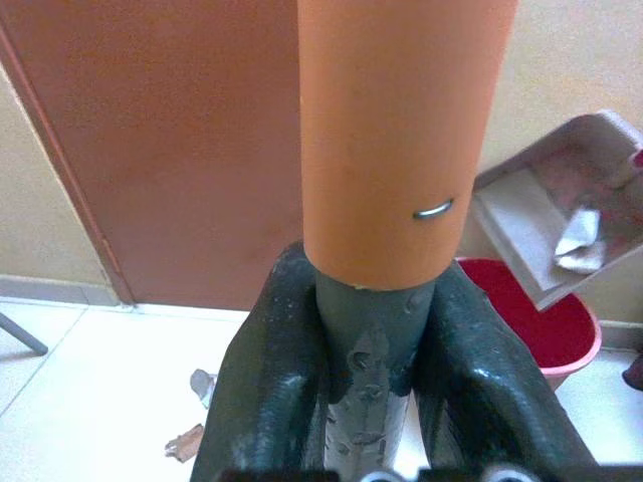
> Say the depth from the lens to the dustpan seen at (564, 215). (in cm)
73.5
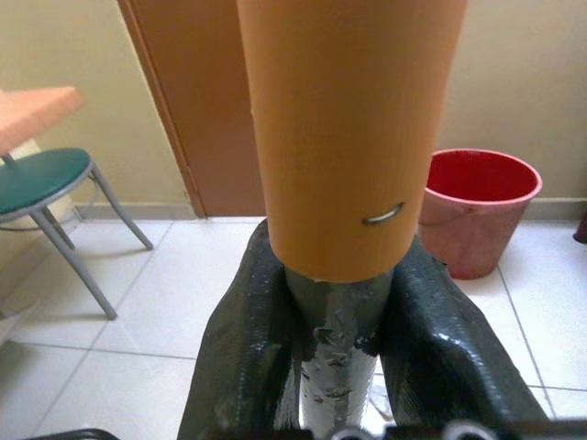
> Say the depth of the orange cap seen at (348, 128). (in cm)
5.5
